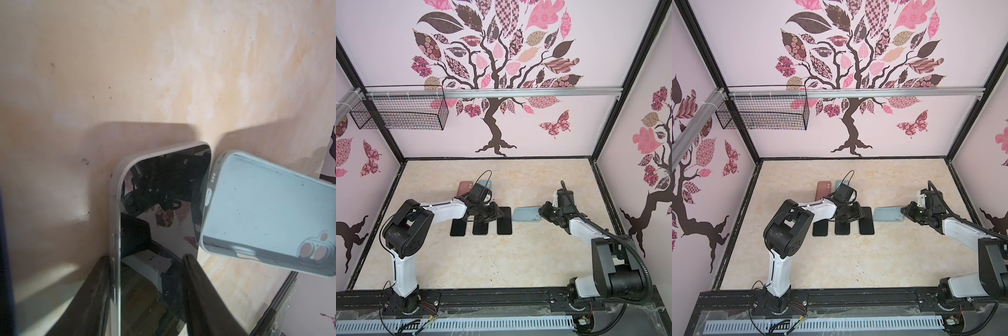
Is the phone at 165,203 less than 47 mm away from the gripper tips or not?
yes
